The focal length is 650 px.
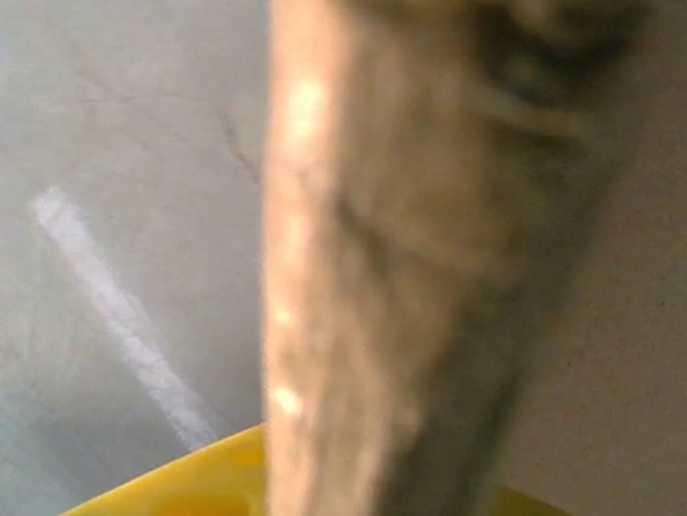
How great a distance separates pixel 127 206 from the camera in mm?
152

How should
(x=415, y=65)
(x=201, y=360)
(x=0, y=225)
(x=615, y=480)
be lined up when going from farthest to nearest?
(x=615, y=480) > (x=201, y=360) > (x=0, y=225) > (x=415, y=65)

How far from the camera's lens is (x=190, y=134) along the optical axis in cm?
14.5

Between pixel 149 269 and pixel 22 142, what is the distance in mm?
42

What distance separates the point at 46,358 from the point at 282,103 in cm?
9.5

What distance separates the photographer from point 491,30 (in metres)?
0.13

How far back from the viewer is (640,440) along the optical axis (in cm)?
19.3

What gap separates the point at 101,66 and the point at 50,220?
0.134ft

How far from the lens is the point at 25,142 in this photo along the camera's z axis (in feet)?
0.47

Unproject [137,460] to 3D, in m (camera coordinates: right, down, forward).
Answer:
(-0.060, 0.059, 0.189)

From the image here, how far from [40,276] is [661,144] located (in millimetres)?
154

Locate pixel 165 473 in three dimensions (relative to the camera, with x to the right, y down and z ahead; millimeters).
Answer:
(-20, 25, 74)

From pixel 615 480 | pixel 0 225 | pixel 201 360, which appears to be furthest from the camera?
pixel 615 480

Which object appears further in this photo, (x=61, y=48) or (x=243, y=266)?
(x=243, y=266)

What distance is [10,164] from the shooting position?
0.15 m

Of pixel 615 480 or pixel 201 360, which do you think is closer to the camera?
pixel 201 360

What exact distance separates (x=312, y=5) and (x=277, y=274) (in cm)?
6.4

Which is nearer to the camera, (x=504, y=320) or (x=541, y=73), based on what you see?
(x=541, y=73)

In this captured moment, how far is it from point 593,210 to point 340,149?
66 mm

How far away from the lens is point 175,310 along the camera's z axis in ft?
0.55

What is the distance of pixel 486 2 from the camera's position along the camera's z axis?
13.0 centimetres

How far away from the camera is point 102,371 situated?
174 mm

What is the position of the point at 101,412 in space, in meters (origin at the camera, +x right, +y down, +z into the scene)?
(-0.068, 0.043, 0.180)
